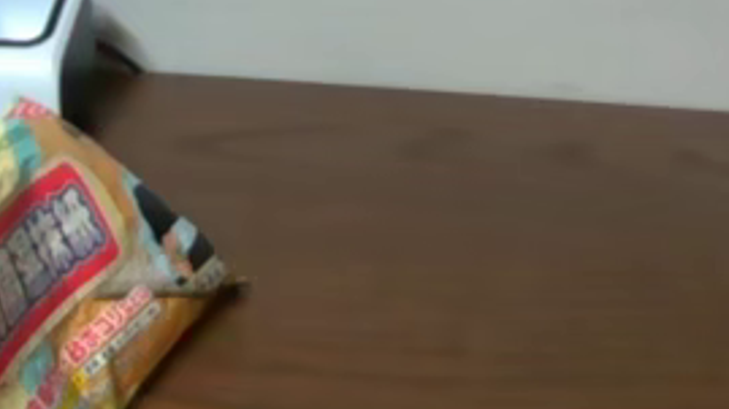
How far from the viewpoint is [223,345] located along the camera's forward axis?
37.1cm

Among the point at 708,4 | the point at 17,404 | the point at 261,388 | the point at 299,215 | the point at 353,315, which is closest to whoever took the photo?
the point at 17,404

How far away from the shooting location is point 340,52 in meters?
0.617

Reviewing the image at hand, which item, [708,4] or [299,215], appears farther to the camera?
[708,4]

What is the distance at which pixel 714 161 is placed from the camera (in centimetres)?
54.9

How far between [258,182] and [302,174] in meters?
0.026

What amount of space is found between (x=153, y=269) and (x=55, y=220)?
4.7 centimetres

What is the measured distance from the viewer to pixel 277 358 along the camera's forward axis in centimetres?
36.6

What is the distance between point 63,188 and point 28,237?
0.091ft

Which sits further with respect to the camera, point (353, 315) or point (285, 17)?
point (285, 17)

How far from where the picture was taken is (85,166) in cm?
32.7

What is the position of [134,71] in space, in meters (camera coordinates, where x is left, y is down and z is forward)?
(0.167, -0.096, 0.627)

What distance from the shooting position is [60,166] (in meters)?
0.315

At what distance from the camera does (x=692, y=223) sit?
0.482 m

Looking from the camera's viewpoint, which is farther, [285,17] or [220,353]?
[285,17]

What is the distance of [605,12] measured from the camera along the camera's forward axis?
1.950ft

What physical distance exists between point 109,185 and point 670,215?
30.4 centimetres

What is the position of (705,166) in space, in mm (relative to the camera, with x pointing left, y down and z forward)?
(-204, -23, 541)

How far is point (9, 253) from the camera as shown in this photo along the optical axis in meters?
0.278

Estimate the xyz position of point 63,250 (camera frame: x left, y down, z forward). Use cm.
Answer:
(10.7, 1.6, 30.6)

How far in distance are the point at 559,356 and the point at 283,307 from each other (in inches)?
4.82

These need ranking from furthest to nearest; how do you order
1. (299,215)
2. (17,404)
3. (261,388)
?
(299,215)
(261,388)
(17,404)

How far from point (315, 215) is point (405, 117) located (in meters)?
0.138
